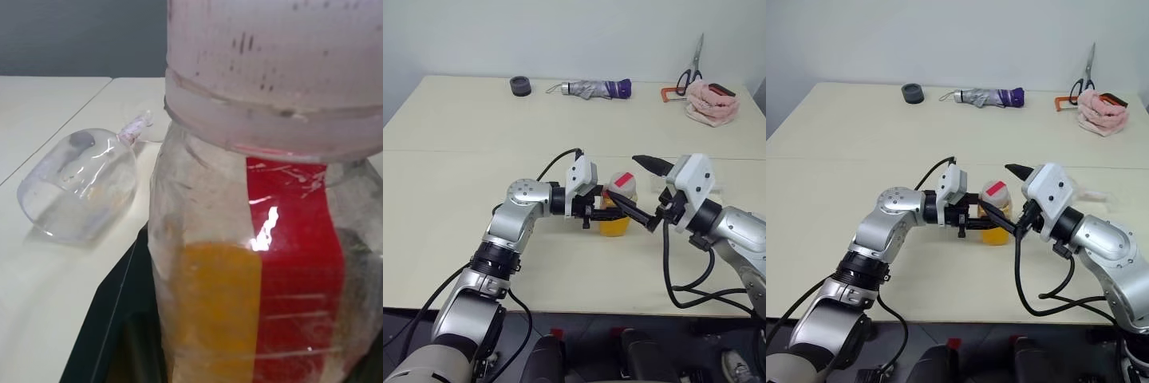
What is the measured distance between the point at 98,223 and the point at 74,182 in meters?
0.038

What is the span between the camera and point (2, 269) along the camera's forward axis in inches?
9.50

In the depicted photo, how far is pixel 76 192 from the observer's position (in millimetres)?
257

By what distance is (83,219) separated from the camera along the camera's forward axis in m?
0.260

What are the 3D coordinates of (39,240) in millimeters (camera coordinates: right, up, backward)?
(-123, -40, -263)

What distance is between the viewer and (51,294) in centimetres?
22.0

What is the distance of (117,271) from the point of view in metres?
0.070

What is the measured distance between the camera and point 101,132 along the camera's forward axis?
267 millimetres

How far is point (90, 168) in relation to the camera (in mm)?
262

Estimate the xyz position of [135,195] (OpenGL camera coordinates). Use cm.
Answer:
(-5.2, -0.4, -30.5)

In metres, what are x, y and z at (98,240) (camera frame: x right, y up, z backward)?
(-0.075, -0.040, -0.260)

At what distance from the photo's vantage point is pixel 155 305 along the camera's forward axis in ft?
0.206

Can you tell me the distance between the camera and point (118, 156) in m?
0.271
